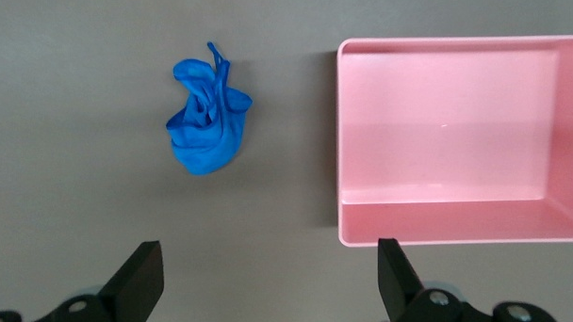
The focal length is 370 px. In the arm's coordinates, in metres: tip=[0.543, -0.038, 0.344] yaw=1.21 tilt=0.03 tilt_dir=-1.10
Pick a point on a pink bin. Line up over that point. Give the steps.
Pink bin: pixel (466, 133)
Going straight down, the gripper lands at: (288, 122)
Gap right in the picture ≈ 0.246 m
Gap up in the picture ≈ -0.018 m
Picture right, in the arm's axes = (cos(yaw), sin(yaw)) = (cos(1.21), sin(1.21)) = (0.353, 0.936)
Picture up, in the arm's axes = (-sin(yaw), cos(yaw)) = (-0.936, 0.353)
Move = gap right × picture right + gap up × picture up = 0.246 × (0.353, 0.936) + (-0.018) × (-0.936, 0.353) = (0.104, 0.224) m
Goal = tip + move = (0.543, -0.038) + (0.104, 0.224) = (0.647, 0.186) m
Length of the move = √(0.104² + 0.224²) = 0.247 m
Lined up before the move (within 0.02 m)? 0.247 ≥ 0.02, so no
